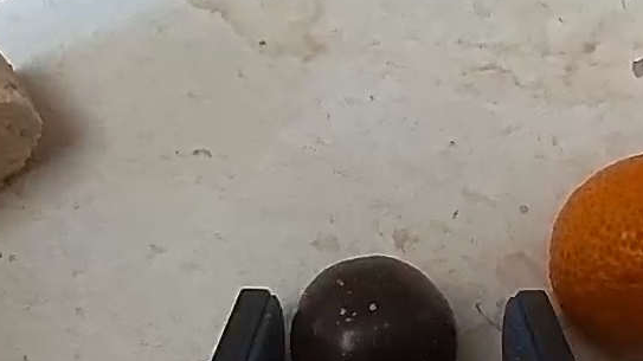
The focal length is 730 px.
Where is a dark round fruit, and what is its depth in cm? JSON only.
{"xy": [375, 333], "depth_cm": 11.0}
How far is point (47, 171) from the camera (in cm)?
14.3
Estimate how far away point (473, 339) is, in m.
0.129
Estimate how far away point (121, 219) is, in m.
0.139
